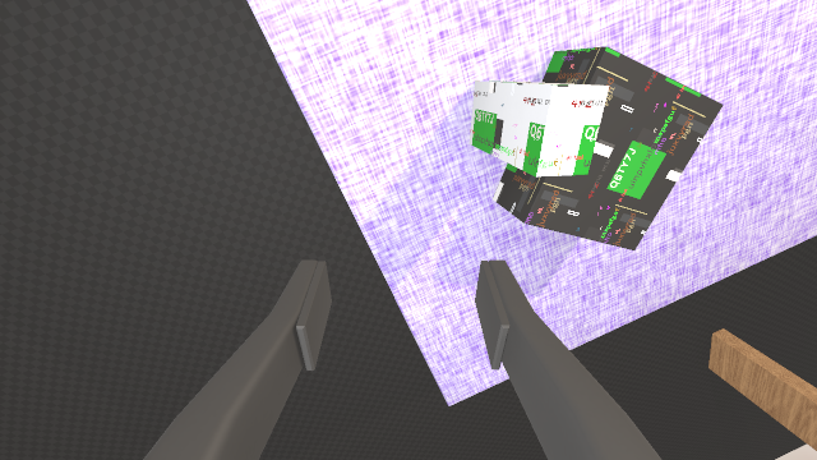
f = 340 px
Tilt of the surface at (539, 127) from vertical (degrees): 1°
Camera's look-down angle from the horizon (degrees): 62°
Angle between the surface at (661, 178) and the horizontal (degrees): 0°
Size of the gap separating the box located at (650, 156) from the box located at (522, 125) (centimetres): 1.0 cm
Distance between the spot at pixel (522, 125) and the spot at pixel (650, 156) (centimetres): 14.4 cm
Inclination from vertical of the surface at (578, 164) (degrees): 90°
